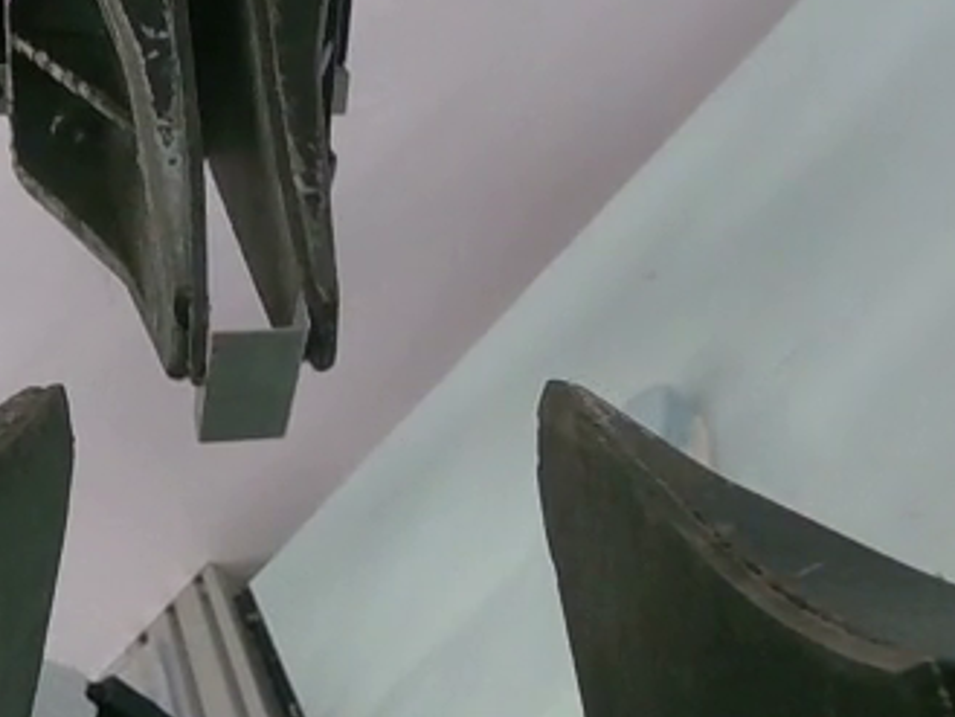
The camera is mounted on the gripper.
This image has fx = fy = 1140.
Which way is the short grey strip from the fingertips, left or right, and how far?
0.6 cm left
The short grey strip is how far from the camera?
15.4 cm
